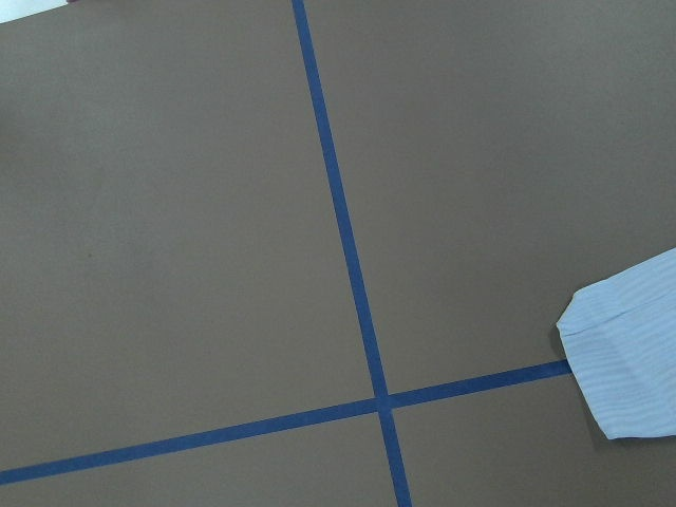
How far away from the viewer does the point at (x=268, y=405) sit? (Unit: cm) 36.7
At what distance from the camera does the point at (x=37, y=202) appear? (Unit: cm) 42.3
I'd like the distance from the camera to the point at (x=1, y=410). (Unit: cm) 39.0
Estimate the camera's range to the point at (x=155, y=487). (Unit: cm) 36.6
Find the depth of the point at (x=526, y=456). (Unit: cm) 33.9
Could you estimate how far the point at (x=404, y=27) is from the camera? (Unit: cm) 41.3
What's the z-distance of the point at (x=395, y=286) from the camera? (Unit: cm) 37.2
